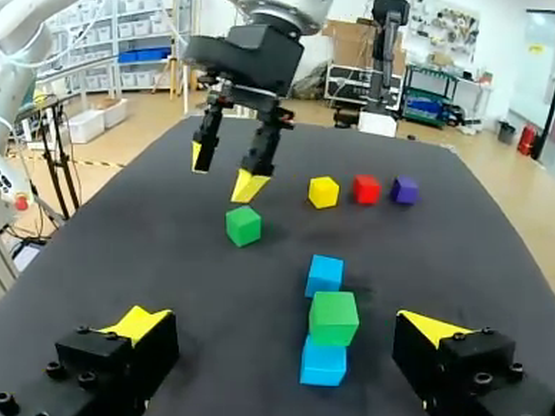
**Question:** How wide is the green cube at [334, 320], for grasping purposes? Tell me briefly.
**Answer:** Roughly 1.3 inches.

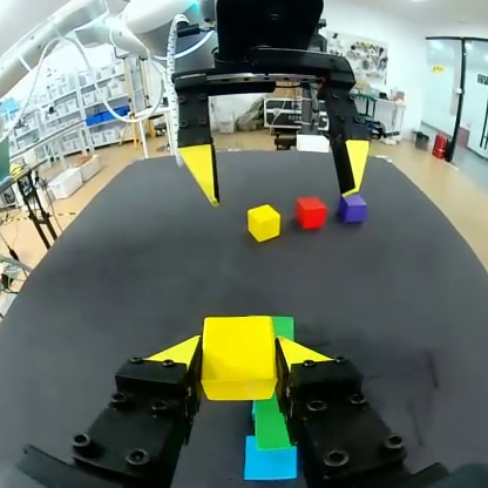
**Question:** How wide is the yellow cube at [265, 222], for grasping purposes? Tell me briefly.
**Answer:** Roughly 1.6 inches.

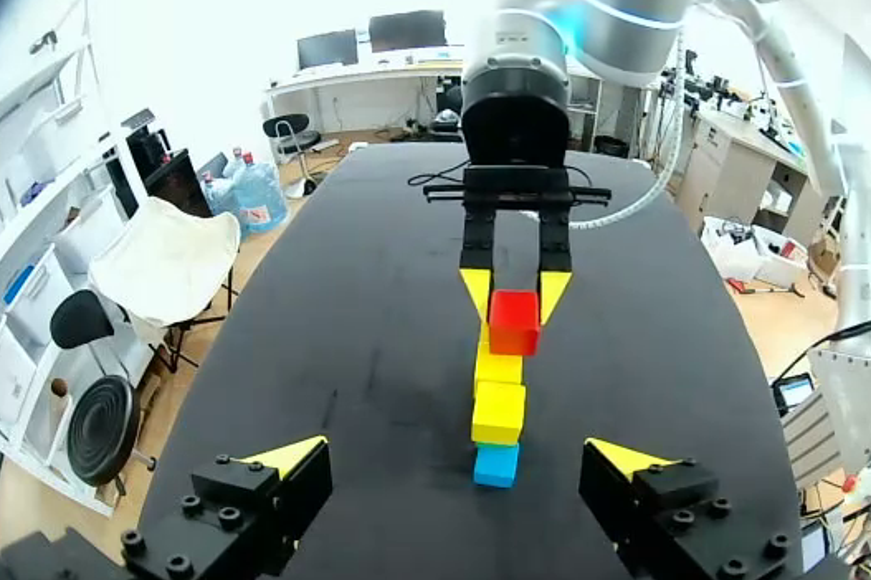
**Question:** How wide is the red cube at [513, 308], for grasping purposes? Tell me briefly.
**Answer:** Roughly 1.2 inches.

